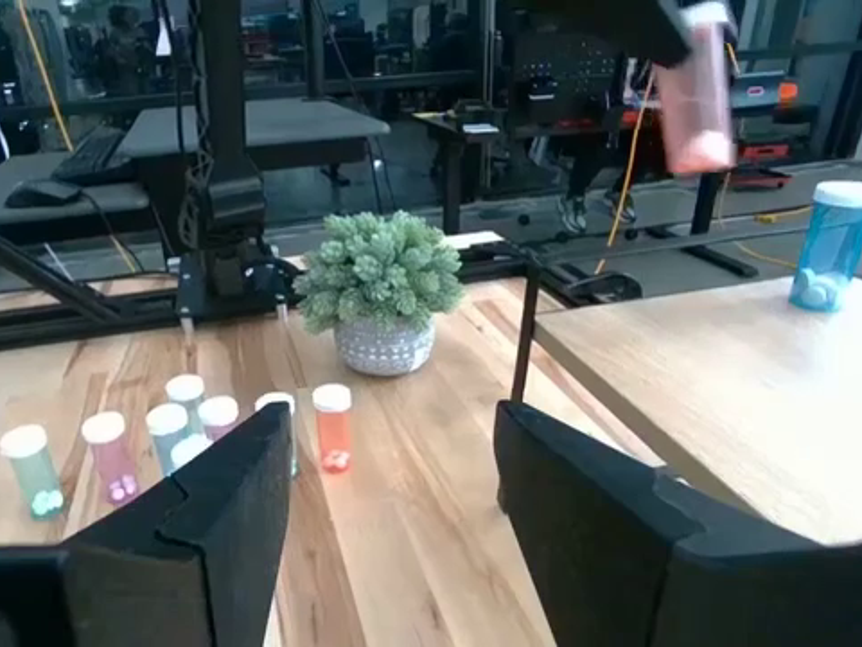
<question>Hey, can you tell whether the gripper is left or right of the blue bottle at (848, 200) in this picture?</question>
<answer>left</answer>
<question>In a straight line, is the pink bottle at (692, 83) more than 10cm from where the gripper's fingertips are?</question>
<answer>yep</answer>
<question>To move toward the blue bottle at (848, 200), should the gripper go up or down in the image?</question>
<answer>up</answer>
